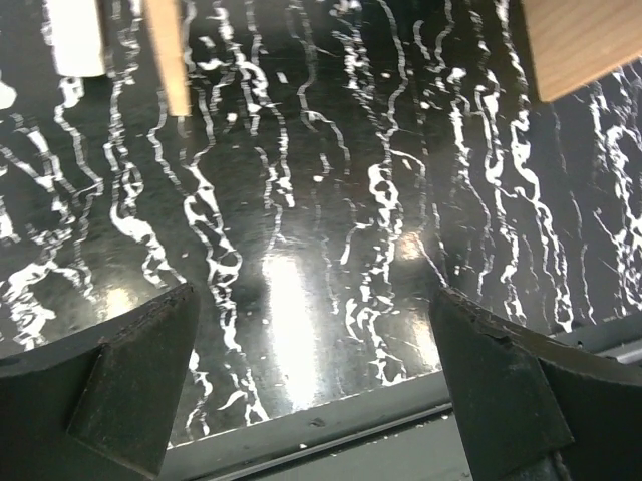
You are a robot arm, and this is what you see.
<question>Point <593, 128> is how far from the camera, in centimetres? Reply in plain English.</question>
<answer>The estimated depth of point <593, 128> from the camera is 44.7 centimetres.</answer>
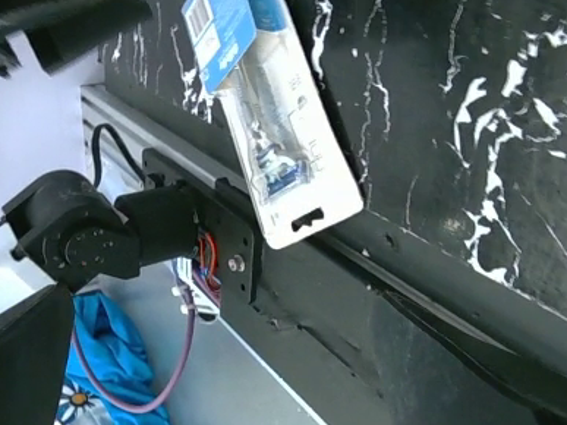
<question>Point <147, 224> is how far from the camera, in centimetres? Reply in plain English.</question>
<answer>The estimated depth of point <147, 224> from the camera is 44.6 centimetres.</answer>
